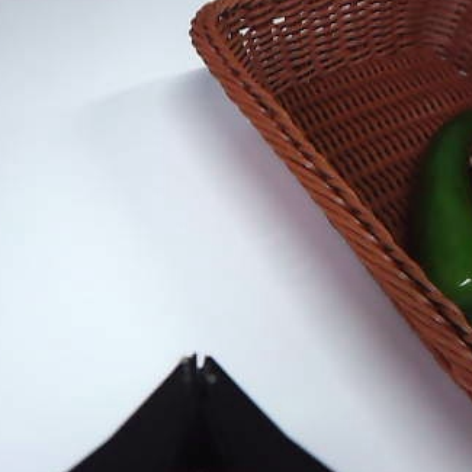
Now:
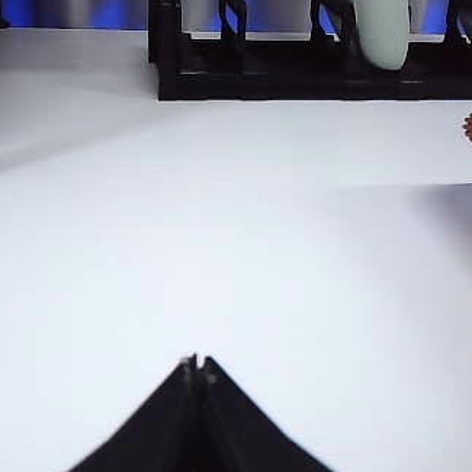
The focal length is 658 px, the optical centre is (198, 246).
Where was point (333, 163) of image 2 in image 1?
[87, 63]
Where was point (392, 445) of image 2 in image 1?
hidden
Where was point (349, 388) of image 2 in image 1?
[101, 366]
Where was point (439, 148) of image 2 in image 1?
hidden
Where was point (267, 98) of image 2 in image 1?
out of view
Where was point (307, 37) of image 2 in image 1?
out of view
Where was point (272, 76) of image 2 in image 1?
out of view
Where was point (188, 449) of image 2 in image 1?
on the gripper
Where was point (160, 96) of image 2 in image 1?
out of view
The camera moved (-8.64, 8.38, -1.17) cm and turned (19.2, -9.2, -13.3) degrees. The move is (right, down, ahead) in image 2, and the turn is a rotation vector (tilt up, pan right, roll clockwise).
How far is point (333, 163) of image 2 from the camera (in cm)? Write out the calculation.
In image 1: (87, 63)
Lens distortion: small
Corrected for the turn = (87, 63) rotated by (-19.2, 9.2, 13.3) degrees = (214, 280)
Shift in x = 214 - 333 = -119 px
Pixels from centre = 214 - 198 = 16 px
Depth = (focal length * move right - pixels from centre * move ahead) / shift = (658 * (-8.64) - 16 * (-1.17)) / (-119) = (-5685.12 - (-18.72)) / (-119) = -5666.4 / (-119) = 47.6 cm
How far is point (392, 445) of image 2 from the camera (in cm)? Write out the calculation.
In image 1: hidden, so can't triangulate
Depth ~ 26.0 cm
